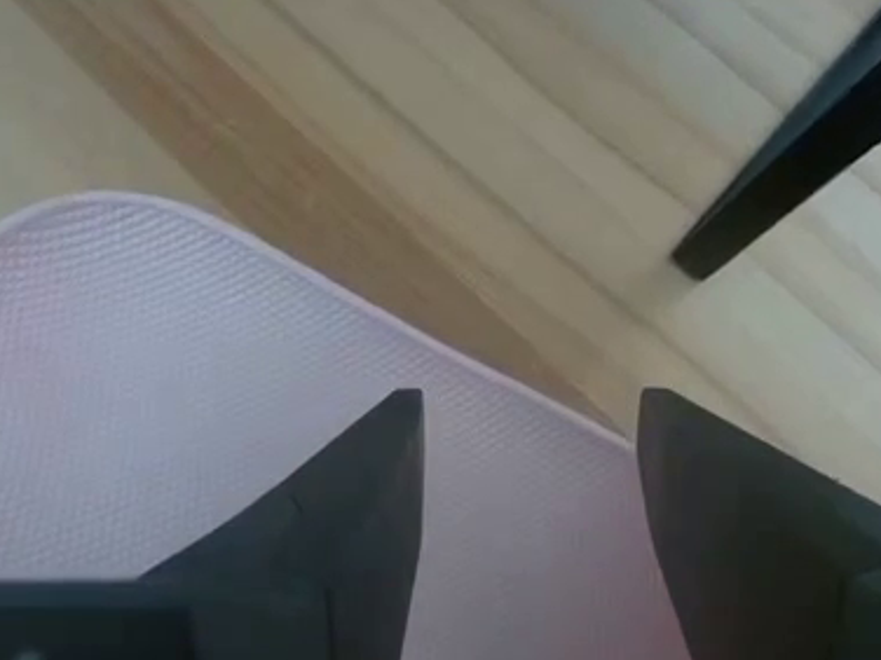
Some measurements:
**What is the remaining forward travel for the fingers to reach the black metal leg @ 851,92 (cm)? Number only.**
4.9

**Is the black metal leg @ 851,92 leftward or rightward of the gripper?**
right

